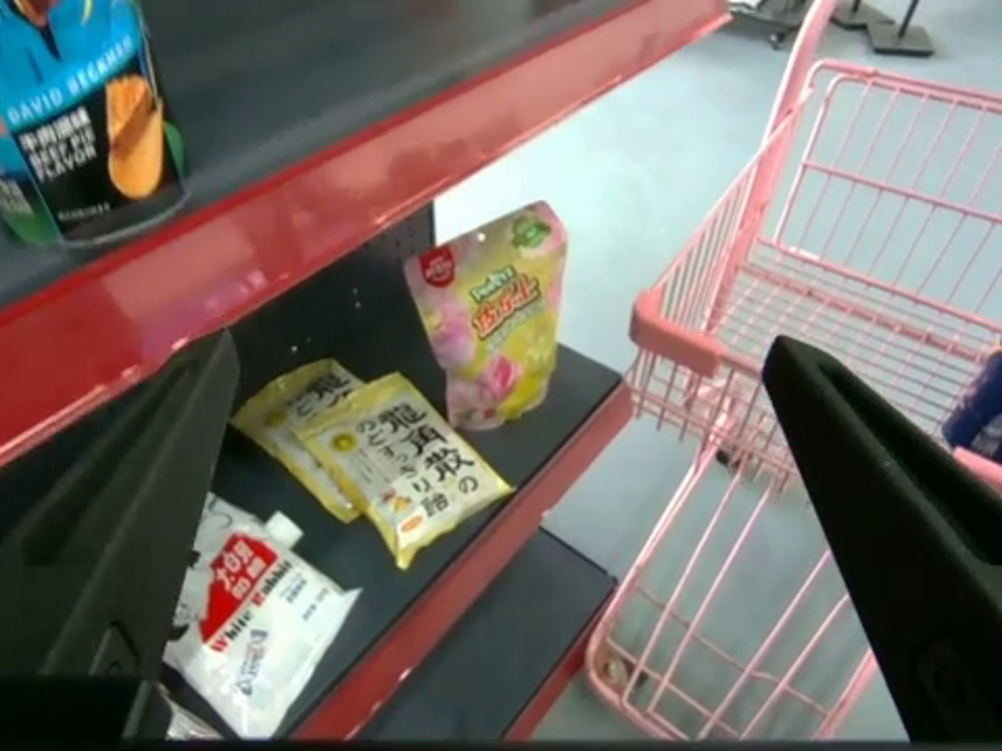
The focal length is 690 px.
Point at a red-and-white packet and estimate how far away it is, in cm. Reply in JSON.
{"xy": [261, 608], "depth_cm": 54.0}
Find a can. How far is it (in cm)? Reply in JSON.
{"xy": [34, 65], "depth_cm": 19.1}
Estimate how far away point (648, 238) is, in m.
1.830
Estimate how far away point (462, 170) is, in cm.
32.1
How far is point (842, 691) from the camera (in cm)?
98.0
